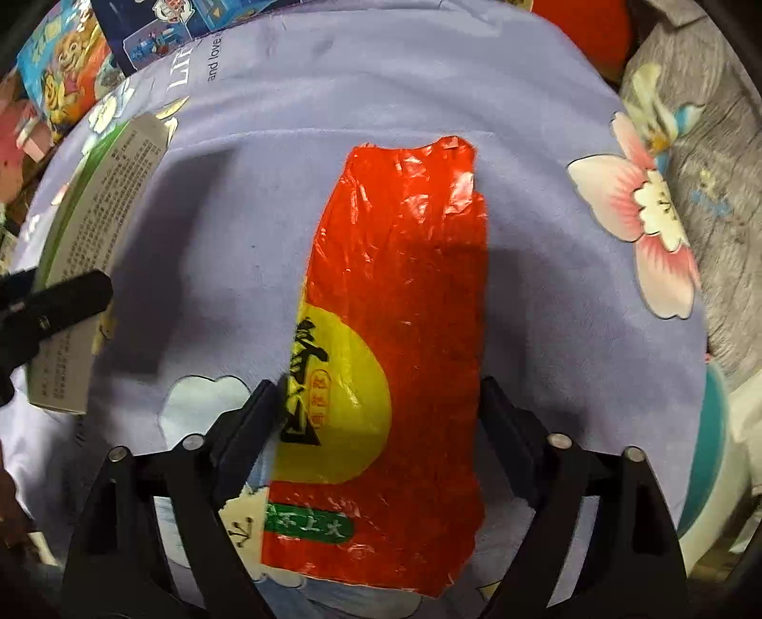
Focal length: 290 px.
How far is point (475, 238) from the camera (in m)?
0.122
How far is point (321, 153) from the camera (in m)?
0.161
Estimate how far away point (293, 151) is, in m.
0.164
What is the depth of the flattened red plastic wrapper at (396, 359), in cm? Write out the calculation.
Actual size ≈ 7.4 cm
Endpoints: (293, 345), (480, 371)
Apparent size = sqrt((480 - 293)^2 + (371 - 345)^2) = 189 px
Distance from the camera = focal length * actual size / apparent size = 290 * 7.4 / 189 = 11.4 cm
